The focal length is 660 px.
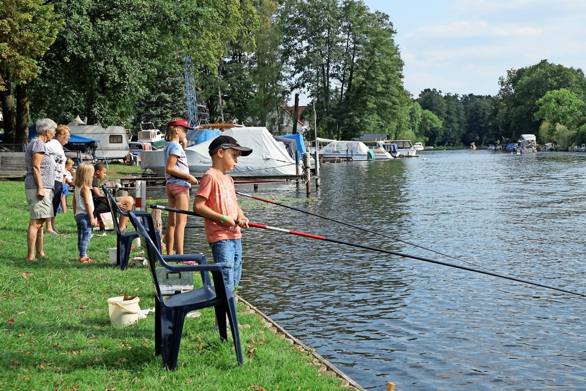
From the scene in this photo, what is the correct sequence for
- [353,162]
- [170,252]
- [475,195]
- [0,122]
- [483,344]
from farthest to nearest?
[353,162] → [0,122] → [475,195] → [170,252] → [483,344]

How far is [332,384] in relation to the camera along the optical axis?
5.38 meters

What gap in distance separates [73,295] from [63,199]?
934 cm

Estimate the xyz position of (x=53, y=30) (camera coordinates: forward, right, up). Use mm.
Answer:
(22625, -8174, 5645)

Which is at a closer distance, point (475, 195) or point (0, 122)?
point (475, 195)

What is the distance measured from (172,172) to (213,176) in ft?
10.1

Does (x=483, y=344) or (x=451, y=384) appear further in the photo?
(x=483, y=344)

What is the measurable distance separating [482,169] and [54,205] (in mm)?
46502

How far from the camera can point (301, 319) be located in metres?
8.47

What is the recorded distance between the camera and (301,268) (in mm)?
11664

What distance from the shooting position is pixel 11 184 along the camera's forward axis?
22.5m

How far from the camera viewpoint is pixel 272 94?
6681 cm

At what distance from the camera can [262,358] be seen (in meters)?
5.79

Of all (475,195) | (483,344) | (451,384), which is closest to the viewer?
(451,384)

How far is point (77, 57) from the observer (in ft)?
87.7

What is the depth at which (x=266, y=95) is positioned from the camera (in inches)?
2606

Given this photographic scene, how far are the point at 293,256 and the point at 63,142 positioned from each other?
4.76 m

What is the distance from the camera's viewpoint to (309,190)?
2659cm

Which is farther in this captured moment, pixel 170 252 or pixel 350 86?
pixel 350 86

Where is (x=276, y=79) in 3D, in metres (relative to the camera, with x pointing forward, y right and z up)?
(68.31, -1.68, 11.91)

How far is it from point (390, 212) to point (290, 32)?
189 feet

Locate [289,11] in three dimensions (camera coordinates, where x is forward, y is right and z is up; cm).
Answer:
(7588, -36, 2109)

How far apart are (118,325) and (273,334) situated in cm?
153
